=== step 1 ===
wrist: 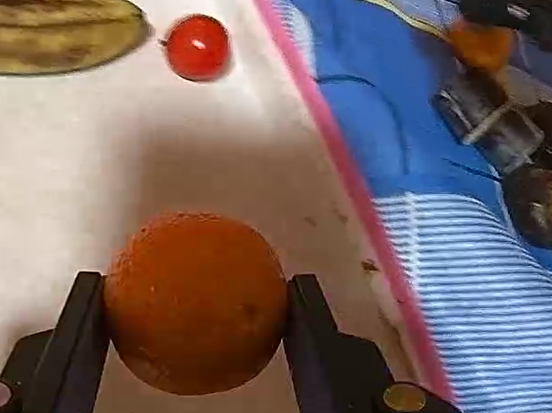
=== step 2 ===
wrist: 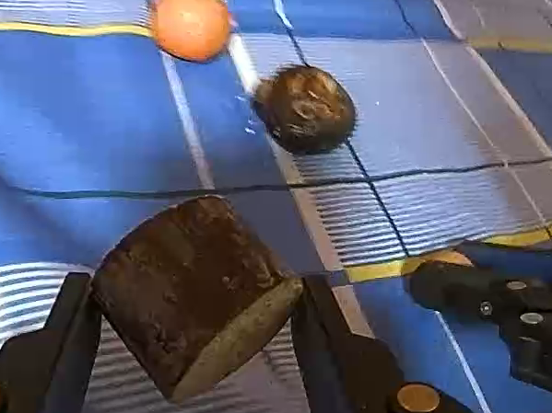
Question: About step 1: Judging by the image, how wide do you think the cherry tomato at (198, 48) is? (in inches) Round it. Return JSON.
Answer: {"answer_in": 1}

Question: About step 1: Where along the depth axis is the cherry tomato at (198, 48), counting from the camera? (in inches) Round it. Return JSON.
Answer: {"answer_in": 8}

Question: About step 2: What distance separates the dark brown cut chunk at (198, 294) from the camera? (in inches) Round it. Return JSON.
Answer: {"answer_in": 4}

